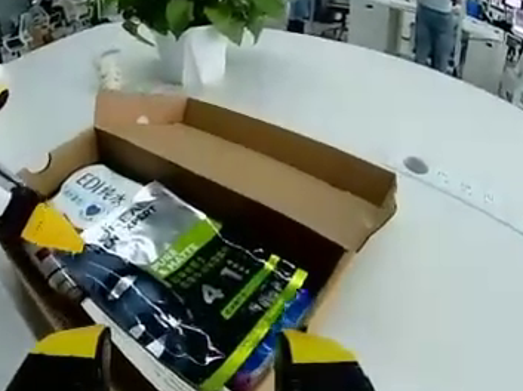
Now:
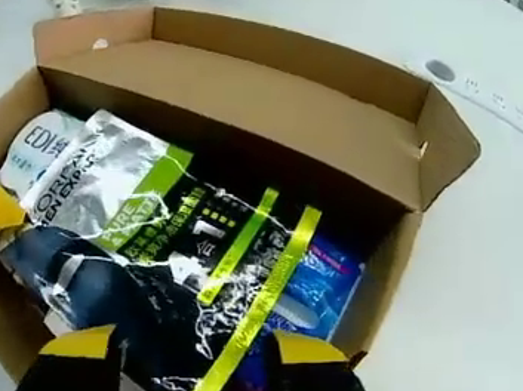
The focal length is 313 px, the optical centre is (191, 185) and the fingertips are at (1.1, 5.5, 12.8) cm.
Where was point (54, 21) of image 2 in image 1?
[107, 93]
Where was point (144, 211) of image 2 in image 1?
[185, 255]
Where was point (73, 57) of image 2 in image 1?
[122, 125]
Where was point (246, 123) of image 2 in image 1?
[250, 193]
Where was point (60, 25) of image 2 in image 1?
[113, 98]
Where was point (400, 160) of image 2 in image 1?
[353, 226]
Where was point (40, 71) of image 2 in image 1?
[96, 132]
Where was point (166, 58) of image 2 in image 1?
[192, 140]
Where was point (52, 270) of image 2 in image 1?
[109, 282]
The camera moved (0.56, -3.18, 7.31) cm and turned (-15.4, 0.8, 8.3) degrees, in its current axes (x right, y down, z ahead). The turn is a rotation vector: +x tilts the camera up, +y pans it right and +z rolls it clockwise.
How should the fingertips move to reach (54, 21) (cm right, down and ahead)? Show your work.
Match in image 1: (107, 93)
Lens distortion: too large to triangulate
Depth ≈ 23.3 cm
Right of the camera ≈ -12.3 cm
Down from the camera ≈ -14.8 cm
Offset = (right, down, depth) − fingertips = (-12.3, -14.8, 23.3) − (1.1, 5.5, 12.8) = (-13.4, -20.3, 10.5) cm
Is that point where the fingertips would close? no
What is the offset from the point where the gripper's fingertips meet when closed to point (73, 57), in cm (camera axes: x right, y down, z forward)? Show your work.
Match in image 1: (122, 125)
Lens distortion: too large to triangulate
Depth ≈ 25.0 cm
Right of the camera ≈ -10.6 cm
Down from the camera ≈ -11.6 cm
Offset = (right, down, depth) − fingertips = (-10.6, -11.6, 25.0) − (1.1, 5.5, 12.8) = (-11.7, -17.1, 12.2) cm
Is that point where the fingertips would close? no
